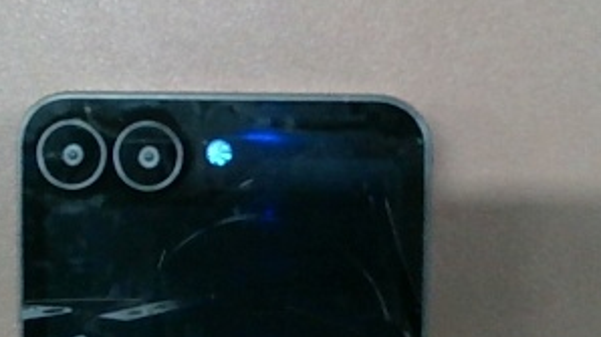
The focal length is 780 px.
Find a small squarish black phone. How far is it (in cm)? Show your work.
Location: (226, 247)
Opposite edges: (23, 318), (423, 325)
Span in the image = sqrt((423 - 23)^2 + (325 - 318)^2) = 400 px
Physical span ≈ 7.0 cm
Depth = focal length * physical span / span in the image = 780 * 7.0 / 400 = 13.7 cm
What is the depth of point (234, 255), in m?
0.14
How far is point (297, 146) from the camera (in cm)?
13.5
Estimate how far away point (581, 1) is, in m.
0.15
